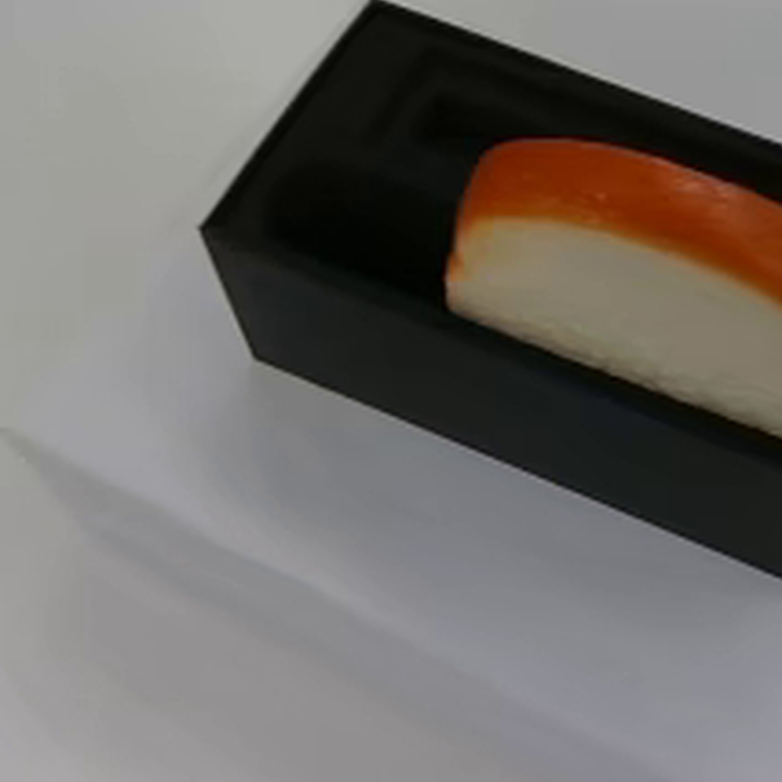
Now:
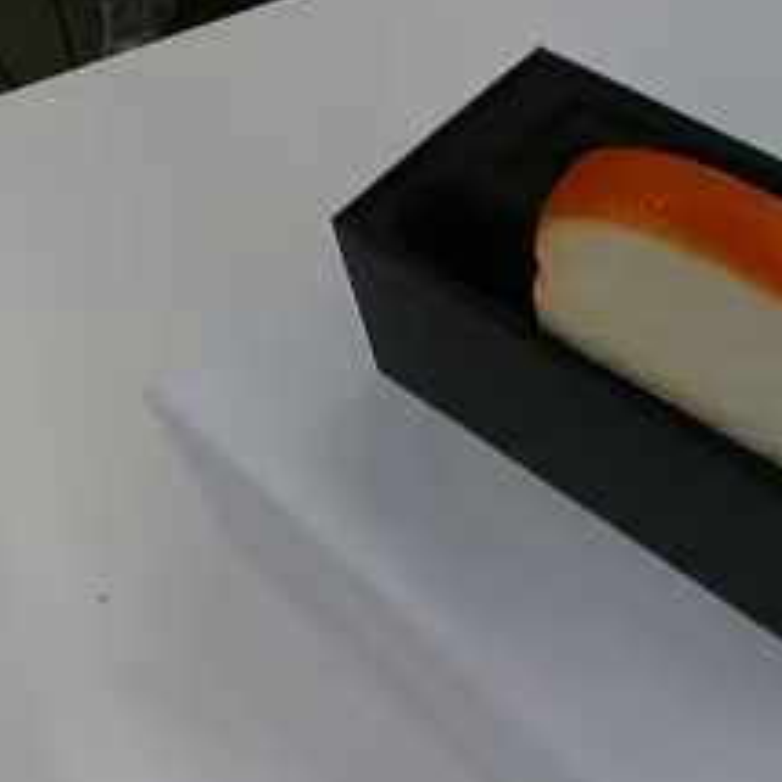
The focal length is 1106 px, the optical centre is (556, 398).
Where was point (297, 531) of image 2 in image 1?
[213, 543]
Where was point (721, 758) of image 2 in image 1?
[683, 671]
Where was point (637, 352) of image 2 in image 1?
[566, 327]
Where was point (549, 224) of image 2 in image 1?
[474, 222]
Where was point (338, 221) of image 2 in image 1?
[206, 231]
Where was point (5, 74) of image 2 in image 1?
out of view
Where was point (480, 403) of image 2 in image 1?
[384, 383]
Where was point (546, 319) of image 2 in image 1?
[459, 304]
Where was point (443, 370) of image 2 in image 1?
[340, 357]
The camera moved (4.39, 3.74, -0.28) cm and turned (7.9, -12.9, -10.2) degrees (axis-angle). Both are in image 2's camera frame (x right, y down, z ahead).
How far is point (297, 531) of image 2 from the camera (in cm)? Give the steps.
Same point in image 1: (213, 543)
Lens distortion: small
Without the rotation = (213, 543) rotated by (-7.9, 12.9, 10.2) degrees = (434, 651)
Shift in x = 434 − 297 = 137 px
Pixels from centre = 434 − 556 = -122 px
Depth = (focal length × move right − pixels from centre × move ahead) ÷ shift = (1106 × 4.39 − (-122) × (-0.28)) ÷ 137 = (4855.34 − 34.16) ÷ 137 = 4821.18 ÷ 137 = 35.2 cm
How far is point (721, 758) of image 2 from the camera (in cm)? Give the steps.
Same point in image 1: (683, 671)
Lens distortion: small
Without the rotation = (683, 671) rotated by (-7.9, 12.9, 10.2) degrees = (887, 902)
Shift in x = 887 − 721 = 166 px
Pixels from centre = 887 − 556 = 331 px
Depth = (focal length × move right − pixels from centre × move ahead) ÷ shift = (1106 × 4.39 − 331 × (-0.28)) ÷ 166 = (4855.34 − (-92.68)) ÷ 166 = 4948.02 ÷ 166 = 29.8 cm
